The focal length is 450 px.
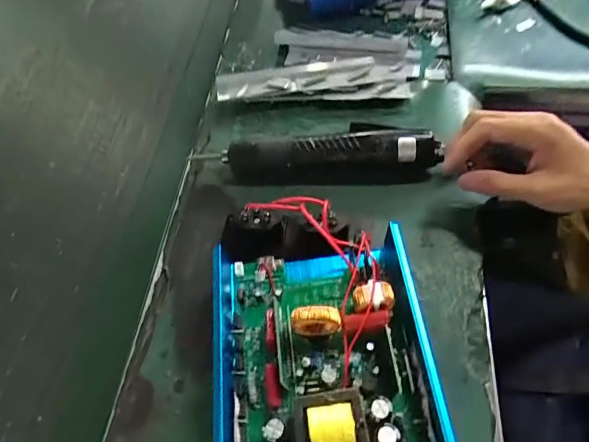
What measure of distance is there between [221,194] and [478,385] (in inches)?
10.86

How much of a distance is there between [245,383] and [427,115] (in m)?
0.336

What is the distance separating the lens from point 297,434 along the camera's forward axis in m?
0.285

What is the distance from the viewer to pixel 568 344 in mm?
503

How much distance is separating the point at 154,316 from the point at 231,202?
4.90 inches

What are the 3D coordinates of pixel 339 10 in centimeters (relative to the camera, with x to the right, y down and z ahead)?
(5.7, -26.7, 56.7)

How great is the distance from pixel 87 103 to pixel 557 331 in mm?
1073

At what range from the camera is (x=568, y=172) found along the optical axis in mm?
326

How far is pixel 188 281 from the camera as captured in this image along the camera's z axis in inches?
15.23

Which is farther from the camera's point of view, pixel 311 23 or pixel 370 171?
pixel 311 23

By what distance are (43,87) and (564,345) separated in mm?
691

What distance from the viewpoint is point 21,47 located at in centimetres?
61.4

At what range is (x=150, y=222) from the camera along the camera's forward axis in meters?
0.425

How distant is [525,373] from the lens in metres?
0.508

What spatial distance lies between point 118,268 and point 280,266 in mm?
149

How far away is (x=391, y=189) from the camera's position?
1.402 feet

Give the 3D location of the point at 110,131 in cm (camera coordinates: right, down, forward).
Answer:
(-20.5, -9.9, 50.9)

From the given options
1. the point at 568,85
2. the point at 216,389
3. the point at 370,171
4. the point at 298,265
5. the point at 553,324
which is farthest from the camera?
the point at 553,324

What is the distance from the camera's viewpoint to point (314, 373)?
0.322 m

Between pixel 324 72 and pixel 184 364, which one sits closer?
pixel 184 364

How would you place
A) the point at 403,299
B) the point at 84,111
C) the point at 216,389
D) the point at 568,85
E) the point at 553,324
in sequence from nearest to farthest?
the point at 216,389 → the point at 403,299 → the point at 568,85 → the point at 84,111 → the point at 553,324

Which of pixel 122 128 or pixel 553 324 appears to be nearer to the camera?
pixel 122 128

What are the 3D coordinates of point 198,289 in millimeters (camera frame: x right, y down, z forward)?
(-80, 58, 383)
